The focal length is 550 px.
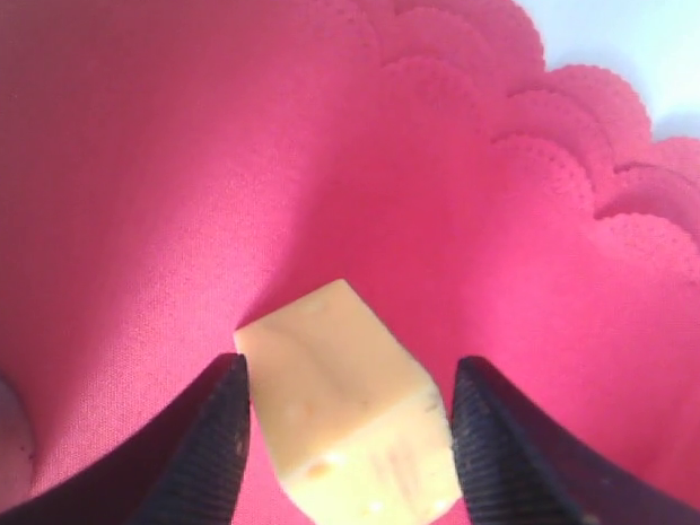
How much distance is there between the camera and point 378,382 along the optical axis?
11.4 cm

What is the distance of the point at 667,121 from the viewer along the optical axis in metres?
0.165

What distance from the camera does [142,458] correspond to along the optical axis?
78 millimetres

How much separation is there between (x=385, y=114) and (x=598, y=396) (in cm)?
9.8

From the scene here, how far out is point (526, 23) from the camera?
154 mm

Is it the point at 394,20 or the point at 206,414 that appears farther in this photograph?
the point at 394,20

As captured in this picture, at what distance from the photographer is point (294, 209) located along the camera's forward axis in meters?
0.142

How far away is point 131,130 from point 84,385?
0.204 feet

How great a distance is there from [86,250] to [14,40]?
0.050m

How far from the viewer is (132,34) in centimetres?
13.1

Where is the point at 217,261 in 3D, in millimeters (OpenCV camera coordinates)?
(-33, 0, 139)

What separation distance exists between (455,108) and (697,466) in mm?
123

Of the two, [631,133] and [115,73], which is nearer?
[115,73]

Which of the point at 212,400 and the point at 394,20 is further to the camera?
the point at 394,20

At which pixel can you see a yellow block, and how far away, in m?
(351, 432), 0.107 m

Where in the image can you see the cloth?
(160, 160)

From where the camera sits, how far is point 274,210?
141 mm

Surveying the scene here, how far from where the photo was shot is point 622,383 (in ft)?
0.520

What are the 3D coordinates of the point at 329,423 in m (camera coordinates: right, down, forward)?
(-0.004, 0.031, 0.110)
